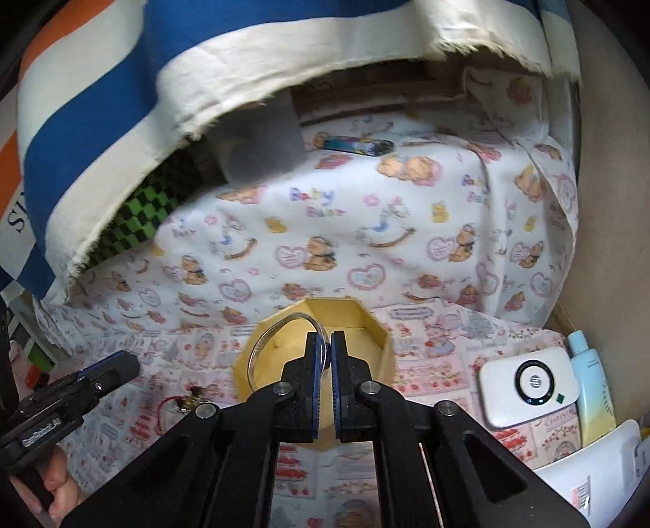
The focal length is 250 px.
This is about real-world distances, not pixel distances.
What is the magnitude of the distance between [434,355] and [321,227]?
5.66 inches

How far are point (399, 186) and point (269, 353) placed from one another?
0.184m

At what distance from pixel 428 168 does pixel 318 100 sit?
0.546ft

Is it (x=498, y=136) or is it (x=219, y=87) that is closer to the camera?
(x=219, y=87)

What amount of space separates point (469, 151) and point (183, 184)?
0.929 ft

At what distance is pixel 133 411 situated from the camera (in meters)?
0.194

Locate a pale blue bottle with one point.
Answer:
(589, 377)

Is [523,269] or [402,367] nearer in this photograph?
[402,367]

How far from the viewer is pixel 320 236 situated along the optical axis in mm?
201

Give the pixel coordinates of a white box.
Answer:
(589, 466)

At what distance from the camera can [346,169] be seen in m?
0.168

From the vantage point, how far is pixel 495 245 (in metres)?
0.174

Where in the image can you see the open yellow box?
(378, 341)

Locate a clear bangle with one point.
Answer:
[265, 339]

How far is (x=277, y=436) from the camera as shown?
6.0 centimetres

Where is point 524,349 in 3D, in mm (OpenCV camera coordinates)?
(185, 71, 169)

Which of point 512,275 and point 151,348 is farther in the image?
point 151,348

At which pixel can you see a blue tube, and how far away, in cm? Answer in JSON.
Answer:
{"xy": [357, 144], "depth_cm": 18.2}

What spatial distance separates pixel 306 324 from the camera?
0.789ft

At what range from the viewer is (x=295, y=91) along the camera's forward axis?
267 millimetres

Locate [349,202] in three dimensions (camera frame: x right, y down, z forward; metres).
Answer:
(0.017, -0.051, 0.174)

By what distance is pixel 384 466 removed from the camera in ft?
0.150

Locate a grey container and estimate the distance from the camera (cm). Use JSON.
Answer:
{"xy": [260, 146], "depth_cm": 17.4}
